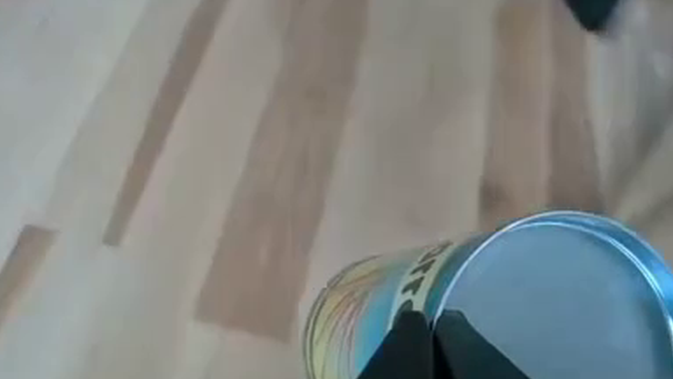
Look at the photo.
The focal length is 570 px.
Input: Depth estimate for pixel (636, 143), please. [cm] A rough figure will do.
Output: Pixel (636, 143) sits about 38 cm away.
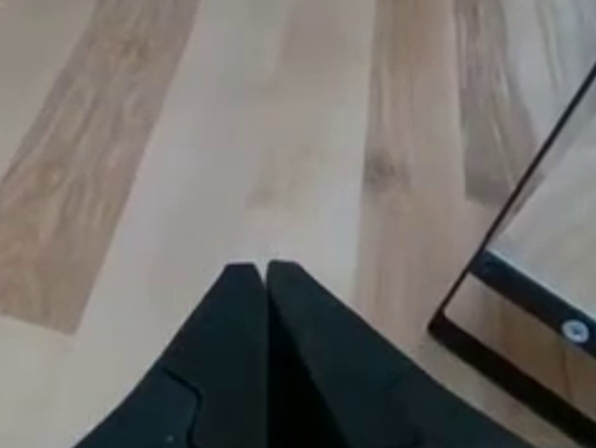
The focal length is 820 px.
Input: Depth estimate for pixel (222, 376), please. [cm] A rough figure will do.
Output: Pixel (222, 376) sits about 7 cm away.
